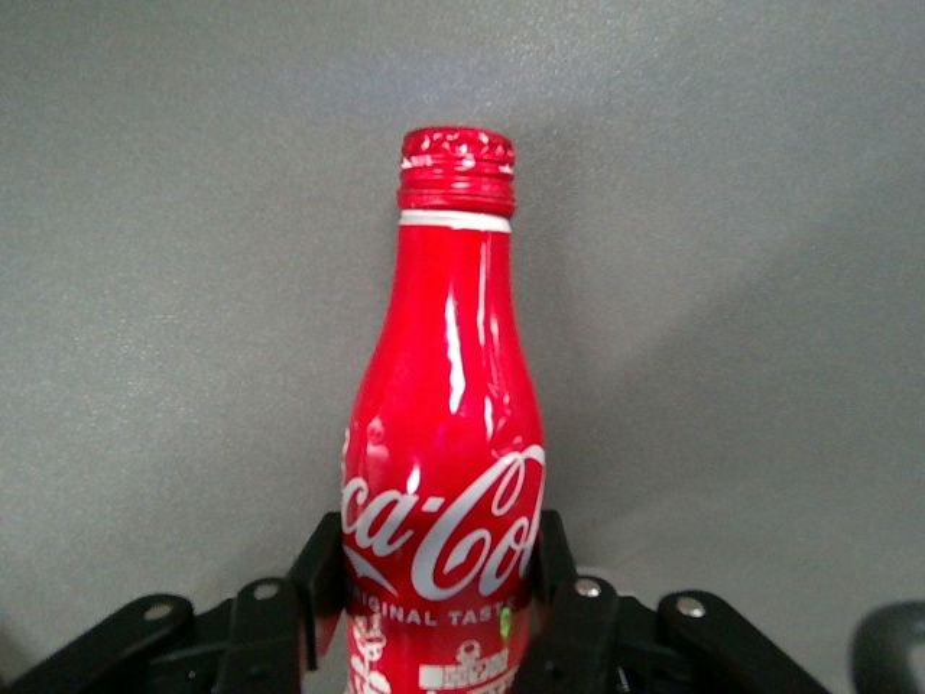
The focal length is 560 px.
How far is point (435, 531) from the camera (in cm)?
11.5
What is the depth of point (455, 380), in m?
0.117
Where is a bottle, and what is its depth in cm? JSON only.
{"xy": [444, 459], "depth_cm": 11.4}
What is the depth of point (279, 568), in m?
0.172
